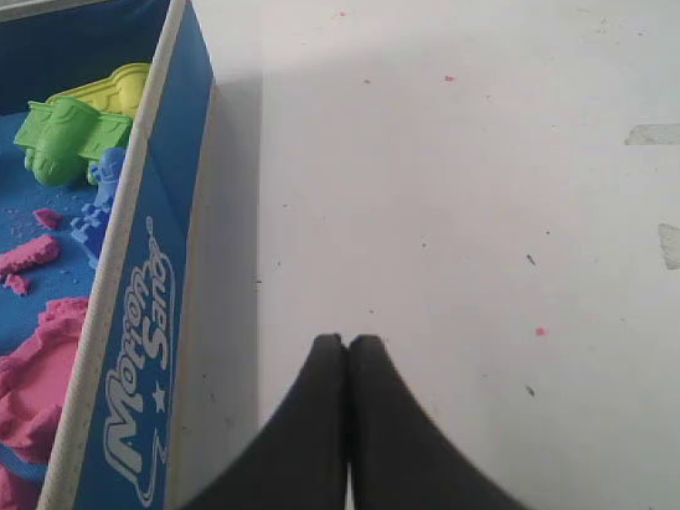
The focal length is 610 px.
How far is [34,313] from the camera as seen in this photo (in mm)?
347

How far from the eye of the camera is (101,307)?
0.811 feet

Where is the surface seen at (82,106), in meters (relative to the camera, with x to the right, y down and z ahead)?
(-0.170, -0.099, 0.401)

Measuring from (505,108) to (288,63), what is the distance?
191mm

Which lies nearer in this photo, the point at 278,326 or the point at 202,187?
the point at 278,326

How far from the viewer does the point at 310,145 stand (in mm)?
416

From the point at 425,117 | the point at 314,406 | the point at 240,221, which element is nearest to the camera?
the point at 314,406

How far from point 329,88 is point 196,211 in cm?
15.8

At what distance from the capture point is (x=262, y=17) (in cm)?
57.8

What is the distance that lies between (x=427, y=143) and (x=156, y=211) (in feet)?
0.601

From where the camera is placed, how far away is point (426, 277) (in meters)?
0.320

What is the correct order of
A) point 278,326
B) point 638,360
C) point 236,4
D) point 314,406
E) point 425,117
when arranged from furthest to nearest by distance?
point 236,4 → point 425,117 → point 278,326 → point 638,360 → point 314,406

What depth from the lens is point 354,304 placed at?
0.314 meters

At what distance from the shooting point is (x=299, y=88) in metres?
0.474

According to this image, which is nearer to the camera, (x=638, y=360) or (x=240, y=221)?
(x=638, y=360)

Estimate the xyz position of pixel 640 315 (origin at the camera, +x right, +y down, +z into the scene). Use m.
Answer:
(0.139, 0.028, 0.287)

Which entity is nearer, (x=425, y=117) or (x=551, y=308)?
(x=551, y=308)

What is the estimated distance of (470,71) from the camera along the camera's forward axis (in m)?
0.458

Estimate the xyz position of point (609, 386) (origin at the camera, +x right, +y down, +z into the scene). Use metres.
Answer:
(0.114, 0.055, 0.265)

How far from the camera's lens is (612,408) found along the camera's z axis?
0.848 feet

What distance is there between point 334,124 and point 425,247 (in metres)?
0.140

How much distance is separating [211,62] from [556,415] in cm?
40.7

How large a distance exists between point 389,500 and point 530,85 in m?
0.415
